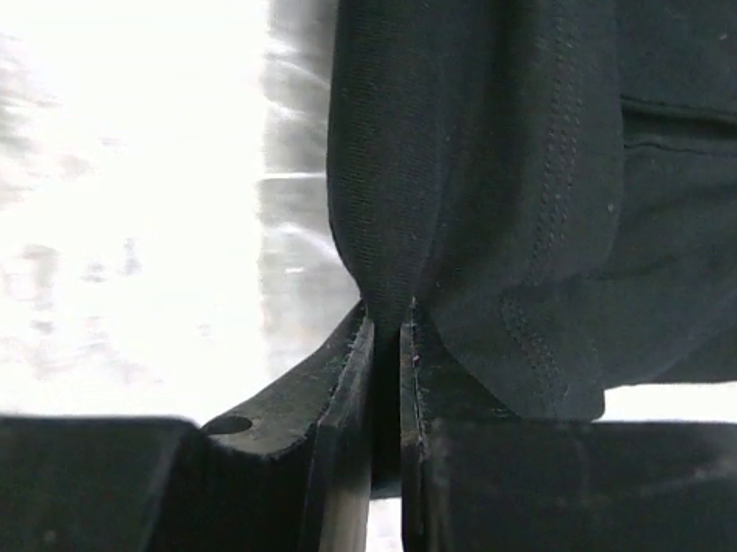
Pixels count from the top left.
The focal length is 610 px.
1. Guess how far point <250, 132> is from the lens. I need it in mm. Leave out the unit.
201
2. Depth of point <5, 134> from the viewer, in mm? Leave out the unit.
190
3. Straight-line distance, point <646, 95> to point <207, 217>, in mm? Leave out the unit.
157
